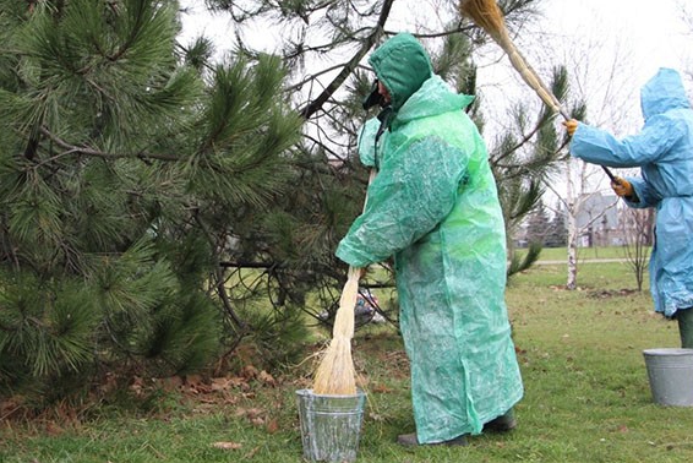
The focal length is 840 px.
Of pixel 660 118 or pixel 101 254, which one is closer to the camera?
pixel 101 254

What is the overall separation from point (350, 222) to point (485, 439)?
1.58 m

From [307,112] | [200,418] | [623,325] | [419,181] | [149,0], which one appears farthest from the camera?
[623,325]

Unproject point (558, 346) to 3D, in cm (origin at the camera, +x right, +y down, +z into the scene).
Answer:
(189, 102, 764)

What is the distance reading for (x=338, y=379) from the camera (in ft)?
11.0

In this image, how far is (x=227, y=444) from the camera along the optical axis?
3.70 m

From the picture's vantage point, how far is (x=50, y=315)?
3.20 meters

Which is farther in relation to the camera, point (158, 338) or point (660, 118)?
point (660, 118)

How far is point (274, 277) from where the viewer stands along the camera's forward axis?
5.68 meters

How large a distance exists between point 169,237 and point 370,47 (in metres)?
1.87

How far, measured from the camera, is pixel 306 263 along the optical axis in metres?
5.56

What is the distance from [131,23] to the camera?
2.64 metres

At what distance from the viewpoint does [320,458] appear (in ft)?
11.0

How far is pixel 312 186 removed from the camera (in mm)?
5553

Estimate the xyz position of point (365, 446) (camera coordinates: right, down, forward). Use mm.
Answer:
(80, 928, 3663)

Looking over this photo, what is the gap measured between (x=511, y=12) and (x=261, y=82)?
2947 mm

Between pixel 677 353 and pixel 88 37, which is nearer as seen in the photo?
pixel 88 37

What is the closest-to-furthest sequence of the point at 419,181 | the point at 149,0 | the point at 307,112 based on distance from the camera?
the point at 149,0, the point at 419,181, the point at 307,112

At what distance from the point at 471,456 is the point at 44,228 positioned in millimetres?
1952

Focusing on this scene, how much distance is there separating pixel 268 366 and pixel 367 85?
2.02 metres

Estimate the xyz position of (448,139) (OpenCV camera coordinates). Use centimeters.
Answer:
(43, -39, 356)

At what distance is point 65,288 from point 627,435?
2.60 metres

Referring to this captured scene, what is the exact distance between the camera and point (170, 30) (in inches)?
110
